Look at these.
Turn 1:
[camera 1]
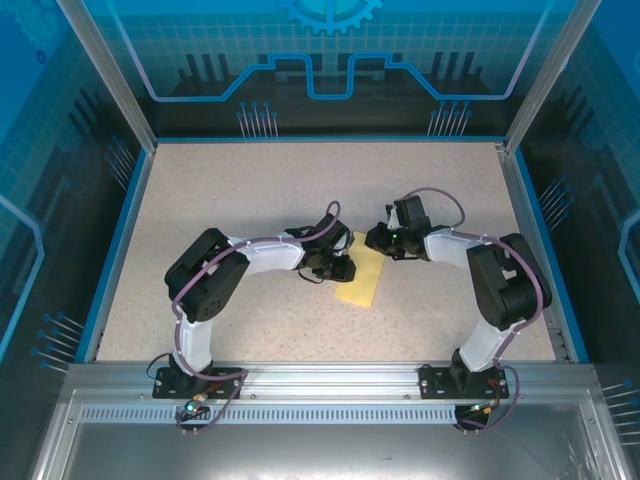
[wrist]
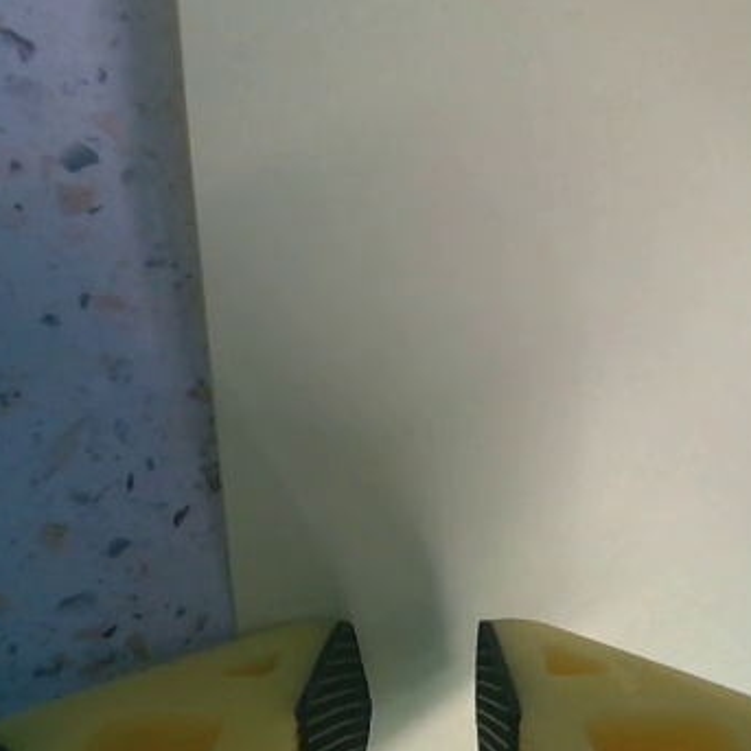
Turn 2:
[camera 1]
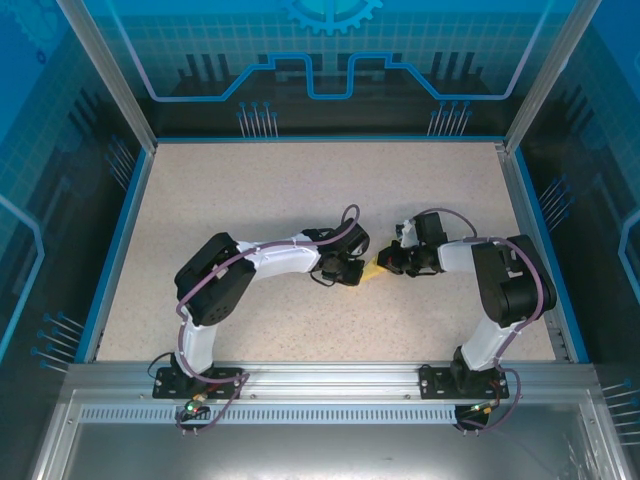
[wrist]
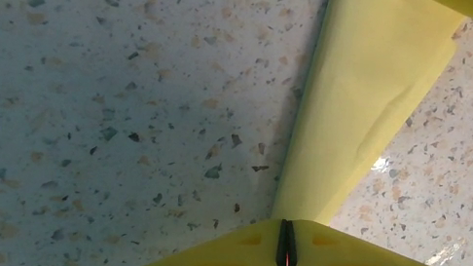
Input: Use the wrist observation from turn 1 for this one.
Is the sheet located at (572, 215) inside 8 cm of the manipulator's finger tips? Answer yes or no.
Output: Yes.
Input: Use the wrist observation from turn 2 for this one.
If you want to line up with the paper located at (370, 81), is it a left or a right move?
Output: Right.
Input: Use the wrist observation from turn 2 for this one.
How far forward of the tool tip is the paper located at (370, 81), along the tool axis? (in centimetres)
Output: 2.6 cm.
